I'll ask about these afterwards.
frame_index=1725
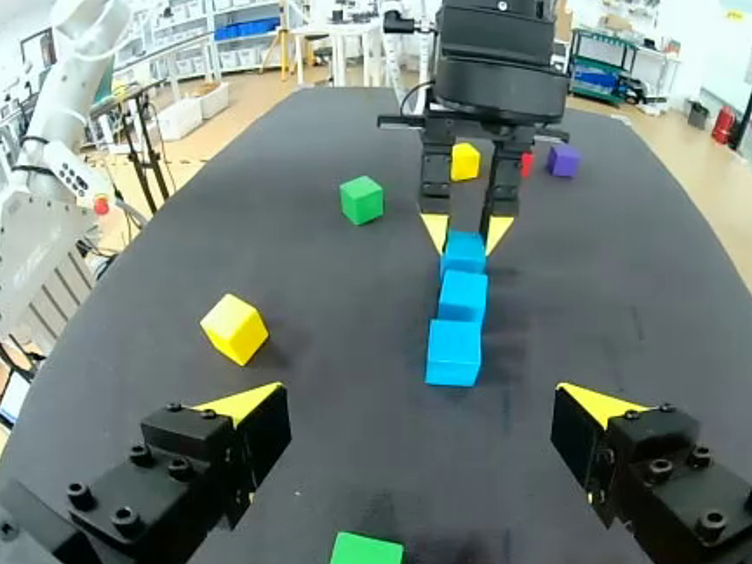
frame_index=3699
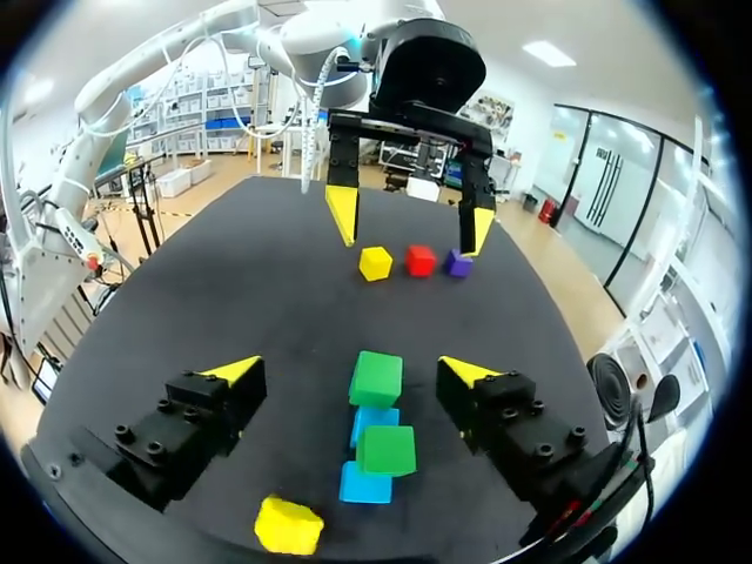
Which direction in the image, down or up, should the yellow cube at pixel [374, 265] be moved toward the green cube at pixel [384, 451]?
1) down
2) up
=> 1) down
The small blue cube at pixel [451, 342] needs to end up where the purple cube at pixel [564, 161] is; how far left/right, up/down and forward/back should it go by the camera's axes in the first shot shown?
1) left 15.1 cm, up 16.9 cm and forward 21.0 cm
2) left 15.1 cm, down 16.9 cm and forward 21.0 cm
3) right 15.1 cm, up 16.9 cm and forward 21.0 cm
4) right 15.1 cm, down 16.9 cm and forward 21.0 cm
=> 3) right 15.1 cm, up 16.9 cm and forward 21.0 cm
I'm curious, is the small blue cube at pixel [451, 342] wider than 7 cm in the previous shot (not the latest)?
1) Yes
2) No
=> 2) No
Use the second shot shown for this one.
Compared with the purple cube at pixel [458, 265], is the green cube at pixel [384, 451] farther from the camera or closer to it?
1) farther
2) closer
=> 2) closer
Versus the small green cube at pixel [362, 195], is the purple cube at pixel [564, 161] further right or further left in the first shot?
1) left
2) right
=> 2) right
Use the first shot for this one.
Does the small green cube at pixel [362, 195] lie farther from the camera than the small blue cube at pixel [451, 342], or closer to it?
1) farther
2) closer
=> 1) farther
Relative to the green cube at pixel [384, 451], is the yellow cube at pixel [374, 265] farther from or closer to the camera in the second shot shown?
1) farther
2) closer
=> 1) farther
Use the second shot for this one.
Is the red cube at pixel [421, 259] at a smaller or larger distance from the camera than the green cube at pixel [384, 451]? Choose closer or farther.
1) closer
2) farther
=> 2) farther
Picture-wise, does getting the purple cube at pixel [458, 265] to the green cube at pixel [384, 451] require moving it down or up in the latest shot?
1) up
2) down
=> 2) down
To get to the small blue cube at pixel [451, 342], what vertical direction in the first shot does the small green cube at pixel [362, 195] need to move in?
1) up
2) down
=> 2) down
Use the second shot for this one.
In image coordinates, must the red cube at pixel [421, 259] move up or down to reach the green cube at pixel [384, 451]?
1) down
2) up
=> 1) down
